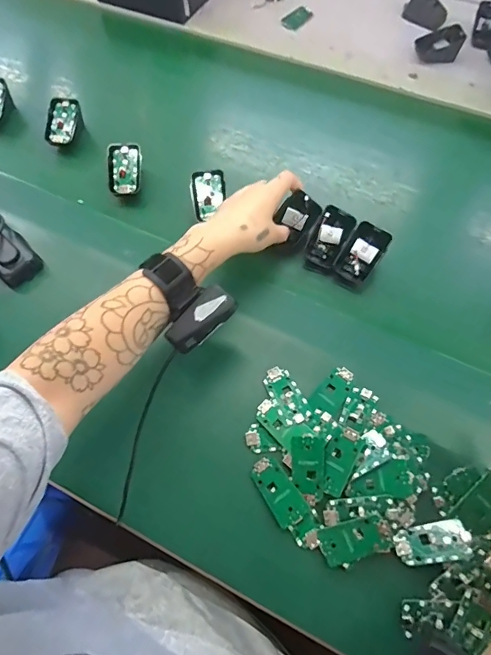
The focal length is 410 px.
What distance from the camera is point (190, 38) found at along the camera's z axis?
2.387 feet

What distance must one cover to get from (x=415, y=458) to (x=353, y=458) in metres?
0.06

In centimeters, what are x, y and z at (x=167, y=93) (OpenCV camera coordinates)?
(-16.1, -48.5, 84.8)

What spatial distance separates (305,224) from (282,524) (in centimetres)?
33.9

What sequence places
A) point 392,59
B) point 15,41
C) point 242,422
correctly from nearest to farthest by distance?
point 242,422 < point 392,59 < point 15,41

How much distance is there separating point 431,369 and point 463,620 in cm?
24.9

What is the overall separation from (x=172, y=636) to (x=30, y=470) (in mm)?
240

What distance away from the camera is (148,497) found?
0.42 m

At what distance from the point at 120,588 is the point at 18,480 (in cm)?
23.4

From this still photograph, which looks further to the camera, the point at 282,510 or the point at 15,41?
the point at 15,41

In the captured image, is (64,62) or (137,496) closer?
(137,496)

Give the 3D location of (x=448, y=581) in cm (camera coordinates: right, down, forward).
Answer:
(17.7, 22.2, 35.6)

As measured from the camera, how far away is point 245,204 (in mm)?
435

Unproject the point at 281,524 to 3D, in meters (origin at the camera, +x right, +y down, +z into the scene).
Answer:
(0.034, 0.183, 0.380)

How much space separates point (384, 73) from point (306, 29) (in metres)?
0.17

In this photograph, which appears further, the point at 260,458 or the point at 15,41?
the point at 15,41

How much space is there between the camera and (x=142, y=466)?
427mm

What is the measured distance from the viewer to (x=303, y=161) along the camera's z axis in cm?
58.3

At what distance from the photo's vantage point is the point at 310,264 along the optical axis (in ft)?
1.68

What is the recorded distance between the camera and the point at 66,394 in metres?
0.33

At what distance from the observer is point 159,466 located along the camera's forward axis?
42.5 cm

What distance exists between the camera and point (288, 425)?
41.0cm

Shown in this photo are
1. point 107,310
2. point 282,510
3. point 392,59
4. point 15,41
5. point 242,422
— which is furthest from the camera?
point 15,41
